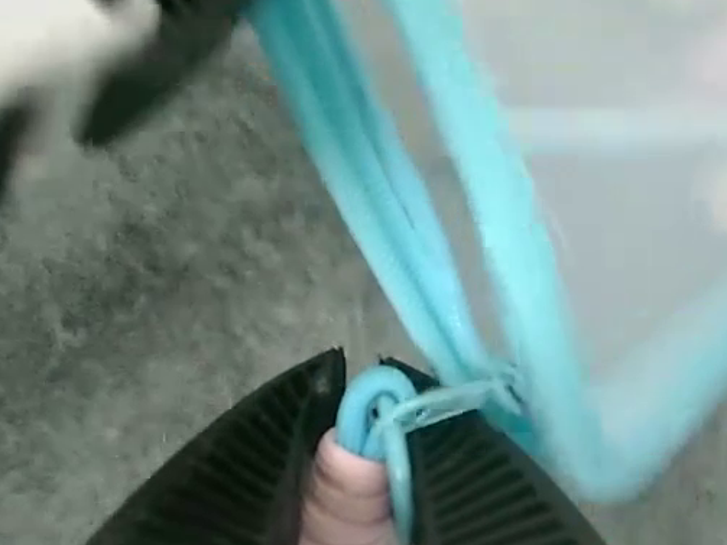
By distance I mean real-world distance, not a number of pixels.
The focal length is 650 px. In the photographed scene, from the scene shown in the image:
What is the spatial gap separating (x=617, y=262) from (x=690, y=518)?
100mm

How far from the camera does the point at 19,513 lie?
0.211 meters

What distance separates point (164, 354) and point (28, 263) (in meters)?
0.049

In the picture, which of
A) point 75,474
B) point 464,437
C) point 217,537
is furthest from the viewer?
point 75,474

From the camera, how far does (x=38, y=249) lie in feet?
0.681

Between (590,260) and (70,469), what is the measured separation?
18.2cm

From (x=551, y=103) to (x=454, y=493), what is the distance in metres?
0.159

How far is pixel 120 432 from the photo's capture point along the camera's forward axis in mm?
213

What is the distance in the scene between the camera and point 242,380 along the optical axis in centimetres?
21.5

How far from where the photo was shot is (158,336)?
21.2 centimetres

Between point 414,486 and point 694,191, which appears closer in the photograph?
point 414,486

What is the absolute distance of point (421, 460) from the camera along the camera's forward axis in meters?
0.103

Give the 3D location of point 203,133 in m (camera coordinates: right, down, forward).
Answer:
(-0.050, -0.044, 0.209)

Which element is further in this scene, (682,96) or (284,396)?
(682,96)

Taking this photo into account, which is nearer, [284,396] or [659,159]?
[284,396]

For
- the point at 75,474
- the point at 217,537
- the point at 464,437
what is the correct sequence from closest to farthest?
the point at 217,537 < the point at 464,437 < the point at 75,474

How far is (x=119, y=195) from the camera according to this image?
20.8 cm

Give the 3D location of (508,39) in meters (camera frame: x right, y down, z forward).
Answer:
(0.048, -0.077, 0.212)

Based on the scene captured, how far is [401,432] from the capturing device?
10.8 cm

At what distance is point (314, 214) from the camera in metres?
0.214

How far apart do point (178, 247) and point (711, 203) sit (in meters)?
0.184

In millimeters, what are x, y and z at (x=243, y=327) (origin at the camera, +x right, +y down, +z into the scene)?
(-39, 18, 214)
